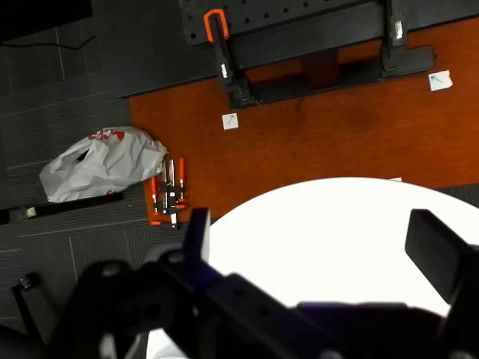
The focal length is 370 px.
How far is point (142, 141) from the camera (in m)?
1.27
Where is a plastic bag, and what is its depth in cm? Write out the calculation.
Position in the image: (106, 164)
Edges: (44, 190), (154, 140)
Size in the image = √((154 - 44)² + (190 - 140)²) = 121 px
Physical size ≈ 39.8 cm
Depth = focal length × physical size / size in the image = 370 × 39.8 / 121 = 121.7 cm
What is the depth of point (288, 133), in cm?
122.5
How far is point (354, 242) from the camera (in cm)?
48.4
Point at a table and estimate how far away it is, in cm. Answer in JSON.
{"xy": [341, 210], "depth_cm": 48.5}
